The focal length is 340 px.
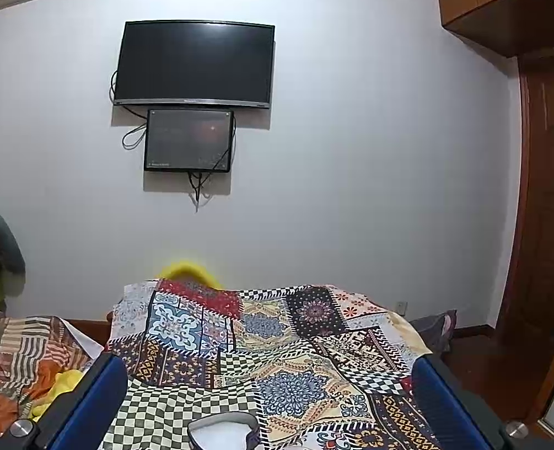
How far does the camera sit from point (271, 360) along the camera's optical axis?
2.109ft

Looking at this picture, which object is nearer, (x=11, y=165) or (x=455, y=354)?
(x=11, y=165)

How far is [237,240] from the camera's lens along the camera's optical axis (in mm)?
1624

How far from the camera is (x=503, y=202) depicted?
193.4 cm

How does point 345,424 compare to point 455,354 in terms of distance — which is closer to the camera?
point 345,424

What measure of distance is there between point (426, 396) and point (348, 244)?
168.3 cm

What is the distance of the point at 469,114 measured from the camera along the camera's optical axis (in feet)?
5.888

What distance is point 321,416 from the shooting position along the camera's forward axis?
0.428m

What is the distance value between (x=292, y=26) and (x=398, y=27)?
641 millimetres

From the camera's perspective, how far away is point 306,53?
1.563 m

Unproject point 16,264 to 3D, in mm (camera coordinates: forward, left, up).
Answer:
(1333, 1315, -165)

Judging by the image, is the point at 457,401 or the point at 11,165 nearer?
the point at 457,401

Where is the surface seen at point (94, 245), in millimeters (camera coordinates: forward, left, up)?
(1475, 884, -83)

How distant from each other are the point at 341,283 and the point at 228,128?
3.211 feet

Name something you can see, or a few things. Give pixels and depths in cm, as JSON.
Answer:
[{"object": "open heart-shaped box", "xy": [224, 443], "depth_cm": 37.1}, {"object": "patchwork cloth", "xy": [301, 390], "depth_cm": 51.7}]

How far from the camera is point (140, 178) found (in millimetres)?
1488

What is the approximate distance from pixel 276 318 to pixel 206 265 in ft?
2.456

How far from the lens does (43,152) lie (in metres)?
1.357
